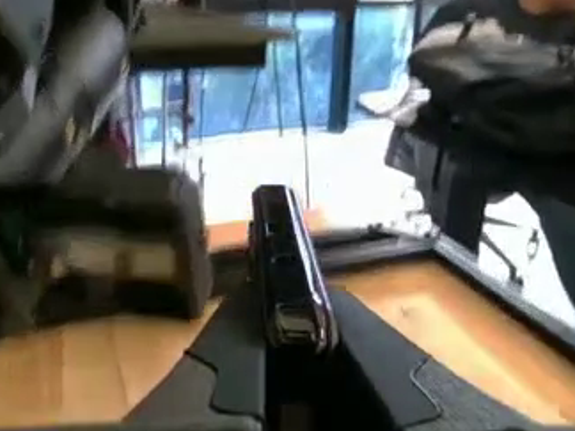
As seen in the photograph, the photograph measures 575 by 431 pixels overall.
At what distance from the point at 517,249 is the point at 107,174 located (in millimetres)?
2348

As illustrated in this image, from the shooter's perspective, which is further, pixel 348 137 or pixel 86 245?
pixel 348 137

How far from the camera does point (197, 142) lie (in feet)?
11.481

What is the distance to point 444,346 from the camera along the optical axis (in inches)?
20.89

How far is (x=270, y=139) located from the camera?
12.177 feet

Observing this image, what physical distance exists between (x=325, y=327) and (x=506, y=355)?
0.491 metres

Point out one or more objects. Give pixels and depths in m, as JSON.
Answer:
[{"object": "black phone", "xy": [290, 277], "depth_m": 0.093}]

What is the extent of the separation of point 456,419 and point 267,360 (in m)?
0.027

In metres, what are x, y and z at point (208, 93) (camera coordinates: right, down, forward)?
(-0.479, -0.734, 3.440)

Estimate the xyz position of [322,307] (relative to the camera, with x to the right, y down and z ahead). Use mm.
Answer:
(5, 14, 87)

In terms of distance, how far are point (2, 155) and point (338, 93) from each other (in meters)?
3.728

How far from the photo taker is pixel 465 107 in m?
1.186

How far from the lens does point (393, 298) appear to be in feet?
1.972

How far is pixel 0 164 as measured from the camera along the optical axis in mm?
162

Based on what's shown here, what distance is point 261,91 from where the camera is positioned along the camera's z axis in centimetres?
357.3

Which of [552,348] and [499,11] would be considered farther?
[499,11]

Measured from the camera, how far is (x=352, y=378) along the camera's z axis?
3.13 inches

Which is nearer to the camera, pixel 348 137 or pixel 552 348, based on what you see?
pixel 552 348
